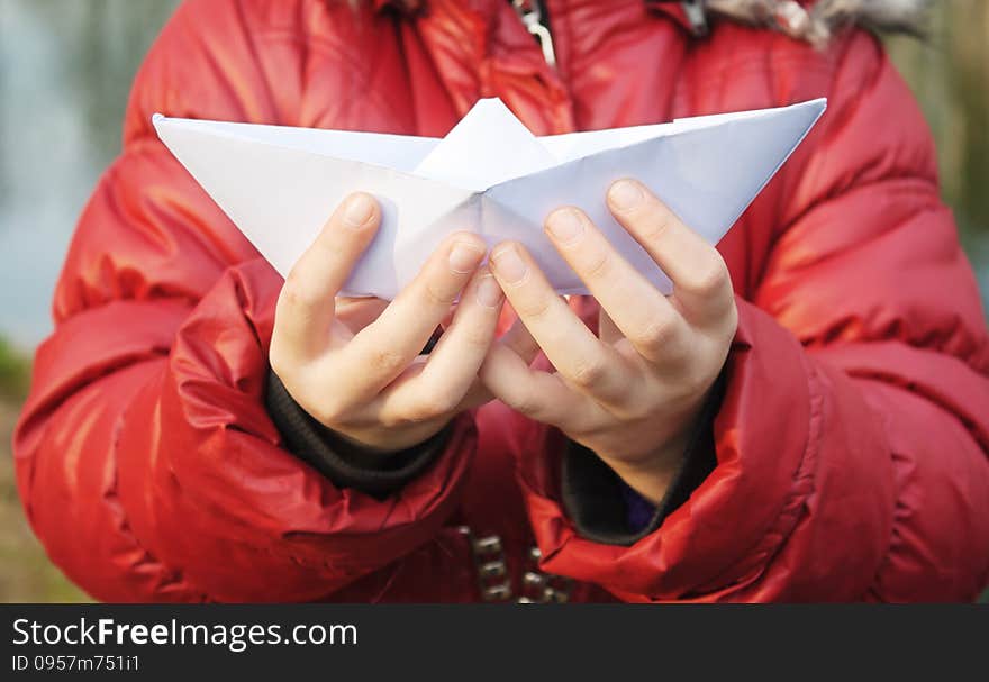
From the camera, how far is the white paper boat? 54.7cm.
